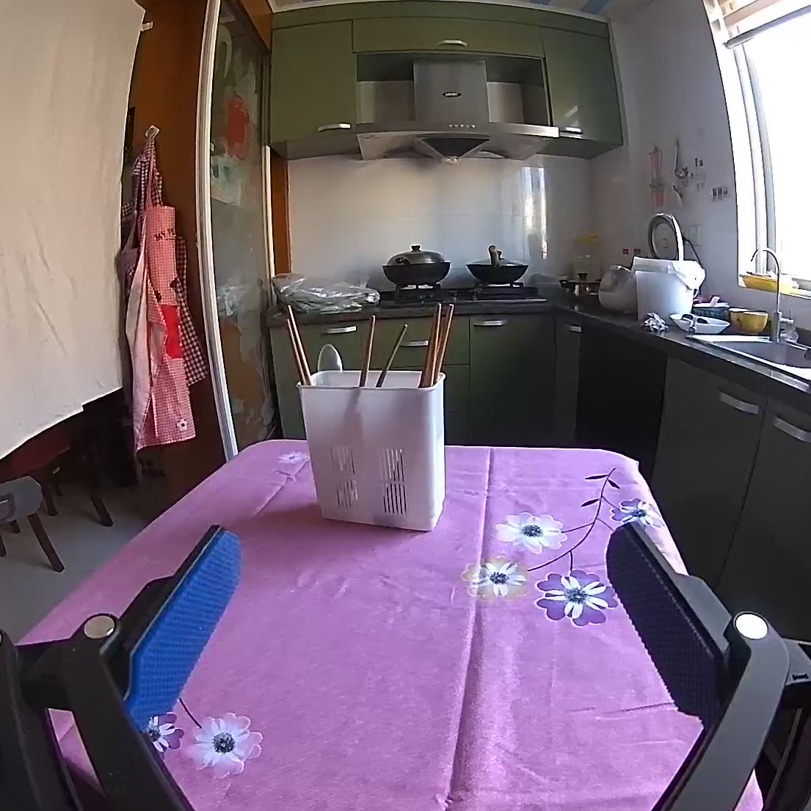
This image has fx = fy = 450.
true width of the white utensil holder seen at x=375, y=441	143 mm
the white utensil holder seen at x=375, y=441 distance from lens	445 mm
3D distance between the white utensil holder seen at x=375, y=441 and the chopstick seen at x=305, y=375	108 mm
